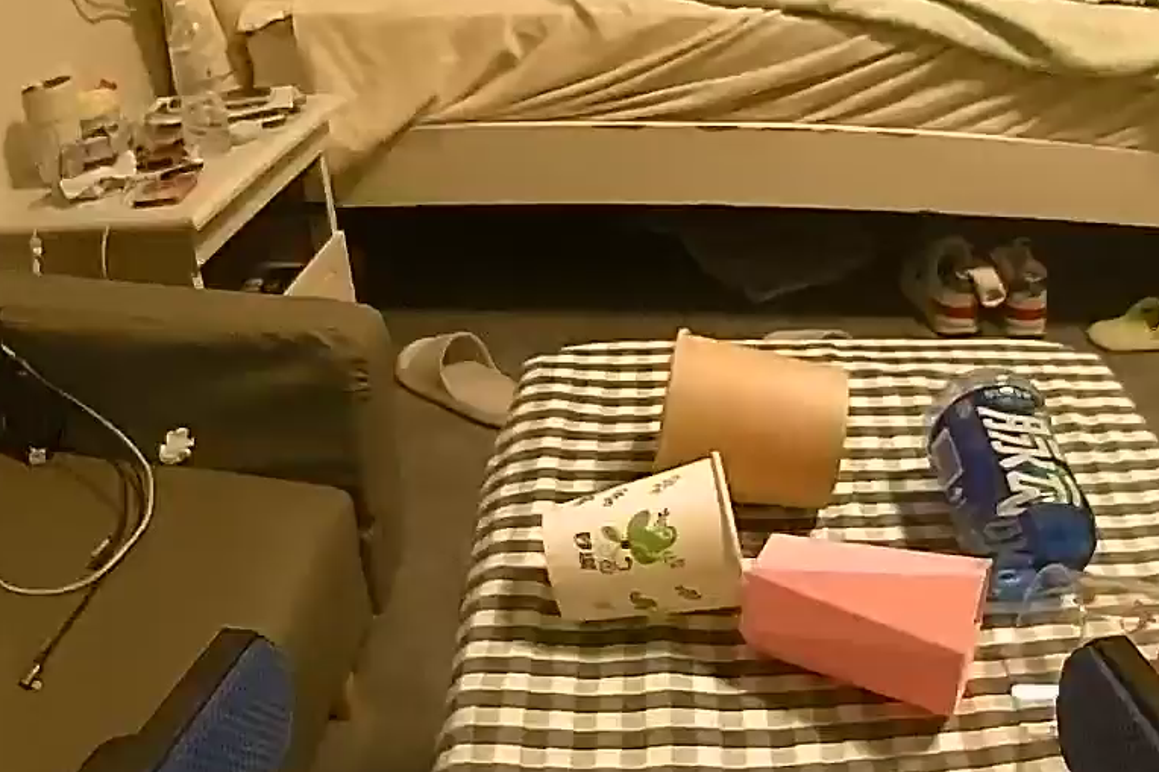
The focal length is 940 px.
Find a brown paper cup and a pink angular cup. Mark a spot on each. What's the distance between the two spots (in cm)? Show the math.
Brown paper cup: pixel (756, 419), depth ≈ 43.5 cm
Pink angular cup: pixel (866, 621), depth ≈ 34.9 cm
Gap across the image ≈ 8.3 cm
Depth gap = 43.5 − 34.9 = 8.6 cm
Total distance = √(gap across the image² + depth gap²) = √(8.3² + 8.6²) = 12.0 cm
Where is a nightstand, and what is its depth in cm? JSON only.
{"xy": [160, 202], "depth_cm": 96.4}
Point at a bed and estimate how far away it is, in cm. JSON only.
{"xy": [785, 65], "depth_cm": 137.2}
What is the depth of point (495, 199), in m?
1.487
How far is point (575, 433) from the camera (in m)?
0.527
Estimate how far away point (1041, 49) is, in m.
1.304
